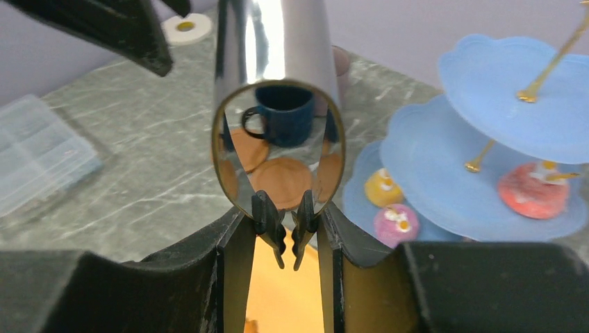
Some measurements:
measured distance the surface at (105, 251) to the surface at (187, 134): 8.3 in
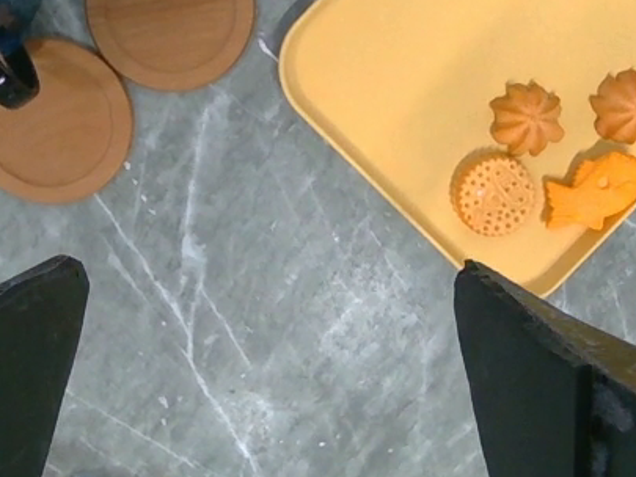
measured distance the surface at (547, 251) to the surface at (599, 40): 5.1 in
